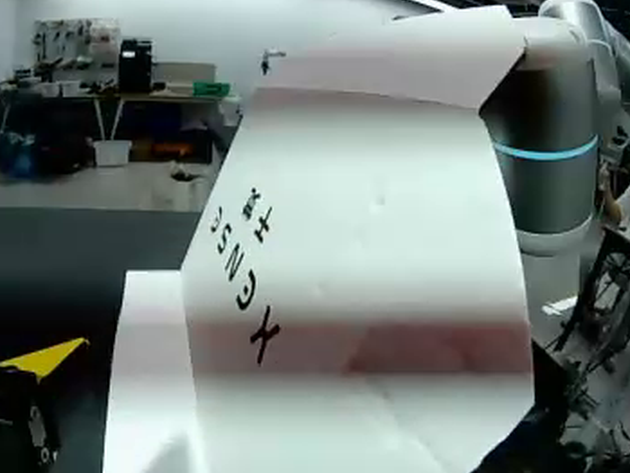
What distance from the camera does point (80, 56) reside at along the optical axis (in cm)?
367.7

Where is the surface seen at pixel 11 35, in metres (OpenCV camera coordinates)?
(-3.667, -2.563, 3.129)

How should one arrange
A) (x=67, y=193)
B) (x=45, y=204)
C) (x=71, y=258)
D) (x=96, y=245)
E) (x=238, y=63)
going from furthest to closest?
(x=238, y=63), (x=67, y=193), (x=45, y=204), (x=96, y=245), (x=71, y=258)

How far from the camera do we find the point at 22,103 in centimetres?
322.4

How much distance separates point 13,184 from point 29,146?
408 mm

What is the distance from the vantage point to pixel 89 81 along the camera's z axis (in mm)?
3795

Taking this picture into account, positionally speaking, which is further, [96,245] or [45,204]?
[45,204]

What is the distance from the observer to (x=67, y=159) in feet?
10.181

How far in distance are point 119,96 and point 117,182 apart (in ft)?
4.154

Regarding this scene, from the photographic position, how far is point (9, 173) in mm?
2828

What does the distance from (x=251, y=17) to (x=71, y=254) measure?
4686mm

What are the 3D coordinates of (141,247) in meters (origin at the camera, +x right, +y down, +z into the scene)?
(-0.271, 0.020, 0.554)

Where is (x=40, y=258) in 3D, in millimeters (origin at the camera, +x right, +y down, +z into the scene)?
(-403, 40, 459)

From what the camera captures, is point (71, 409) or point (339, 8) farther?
point (339, 8)

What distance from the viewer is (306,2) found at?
14.363 ft

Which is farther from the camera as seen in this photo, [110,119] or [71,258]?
[110,119]

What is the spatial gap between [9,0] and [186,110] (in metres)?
2.854

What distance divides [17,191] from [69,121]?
1.257 meters

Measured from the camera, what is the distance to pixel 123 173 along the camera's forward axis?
131.47 inches

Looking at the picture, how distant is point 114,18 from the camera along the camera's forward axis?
12.016 feet

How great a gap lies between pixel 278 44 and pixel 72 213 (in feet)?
14.886

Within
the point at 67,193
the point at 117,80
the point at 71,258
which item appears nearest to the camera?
the point at 71,258

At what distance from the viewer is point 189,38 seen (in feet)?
13.344
